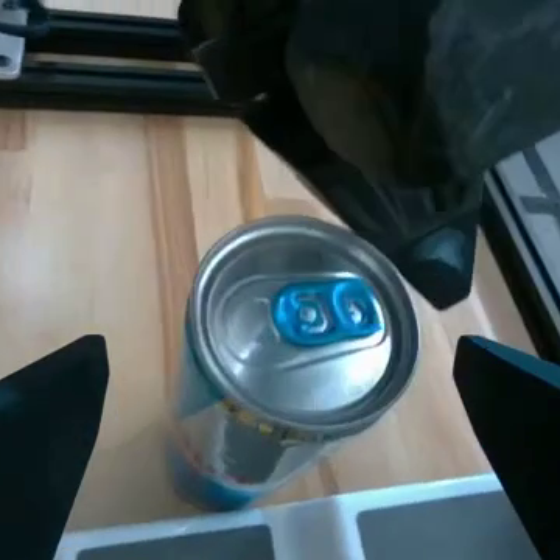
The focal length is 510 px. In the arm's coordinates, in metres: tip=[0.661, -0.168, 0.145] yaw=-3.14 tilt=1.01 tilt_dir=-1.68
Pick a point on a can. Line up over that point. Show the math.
Can: at (299, 355)
Spot straight below the gripper: (296, 363)
Offset right in the image ≈ 0.000 m
Offset up in the image ≈ 0.001 m
Image right, in the arm's axes = (cos(yaw), sin(yaw)) = (cos(-3.14), sin(-3.14)) = (-1.000, -0.002)
Image up, in the arm's axes = (-sin(yaw), cos(yaw)) = (0.002, -1.000)
Move = offset right × image right + offset up × image up = 0.000 × (-1.000, -0.002) + 0.001 × (0.002, -1.000) = (0.000, -0.001) m
New position = tip + move = (0.661, -0.168) + (0.000, -0.001) = (0.661, -0.169) m
Length of the move = √(0.000² + (-0.001)²) = 0.001 m
Lined up before moving (within 0.02 m)? 0.001 < 0.02, so yes
